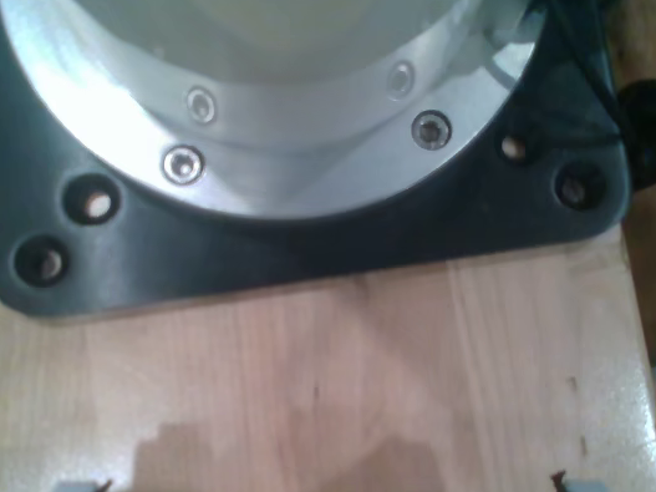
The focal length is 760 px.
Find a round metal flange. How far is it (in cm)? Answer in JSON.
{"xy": [323, 147], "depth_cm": 12.9}
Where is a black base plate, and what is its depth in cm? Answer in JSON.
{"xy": [162, 250], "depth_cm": 17.2}
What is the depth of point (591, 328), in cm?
17.9
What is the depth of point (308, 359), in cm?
17.6
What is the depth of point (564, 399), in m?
0.178
